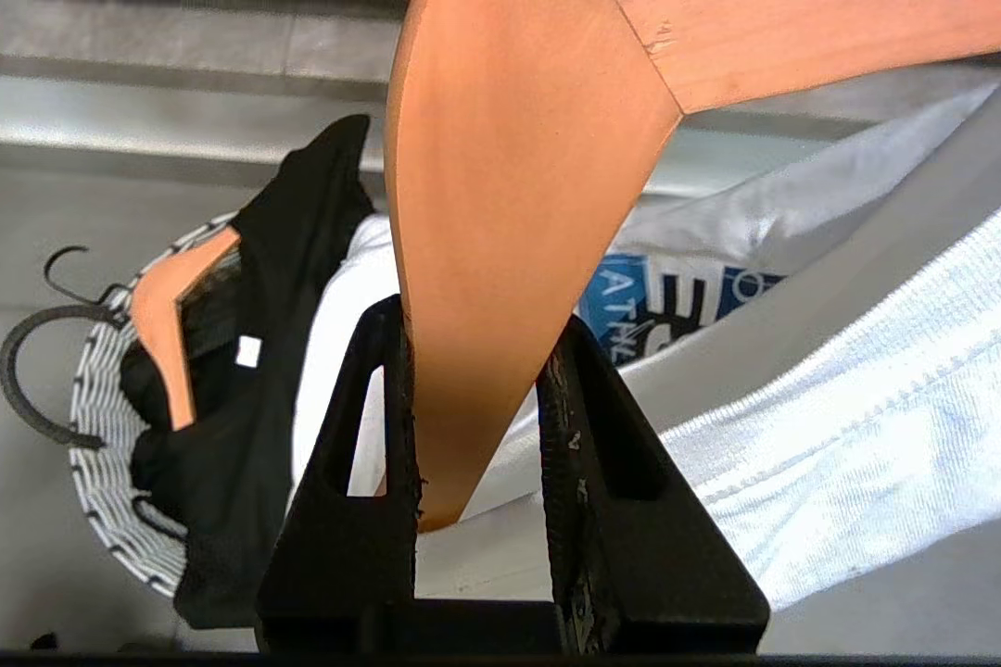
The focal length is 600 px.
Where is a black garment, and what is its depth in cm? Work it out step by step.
Pixel: (210, 469)
Edge pixels: (174, 603), (306, 147)
Apparent size = sqrt((306 - 174)^2 + (603 - 147)^2) = 475 px
Physical size ≈ 40.6 cm
Distance from the camera = focal length * physical size / apparent size = 600 * 40.6 / 475 = 51.3 cm
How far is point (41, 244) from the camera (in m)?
0.935
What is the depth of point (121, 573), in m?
0.783
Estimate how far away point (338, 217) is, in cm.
54.7
